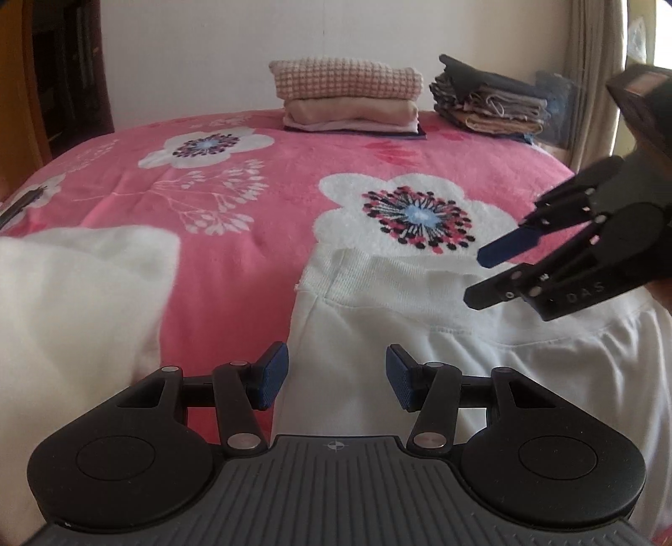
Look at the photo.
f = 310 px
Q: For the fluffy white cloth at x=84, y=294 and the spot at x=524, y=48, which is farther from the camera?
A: Out of the fluffy white cloth at x=84, y=294 and the spot at x=524, y=48, the one further from the camera is the spot at x=524, y=48.
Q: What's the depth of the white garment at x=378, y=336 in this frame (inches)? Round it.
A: The white garment at x=378, y=336 sits 7 in from the camera.
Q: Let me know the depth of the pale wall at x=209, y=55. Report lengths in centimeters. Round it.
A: Along the camera's viewing axis, the pale wall at x=209, y=55 is 111 cm out.
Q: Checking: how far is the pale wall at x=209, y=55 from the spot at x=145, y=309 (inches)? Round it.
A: distance from the pale wall at x=209, y=55 to the spot at x=145, y=309 is roughly 58 in
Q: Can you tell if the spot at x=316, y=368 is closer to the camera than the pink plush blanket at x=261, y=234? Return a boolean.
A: true
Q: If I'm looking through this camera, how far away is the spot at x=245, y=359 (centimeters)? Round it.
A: The spot at x=245, y=359 is at a depth of 19 cm.
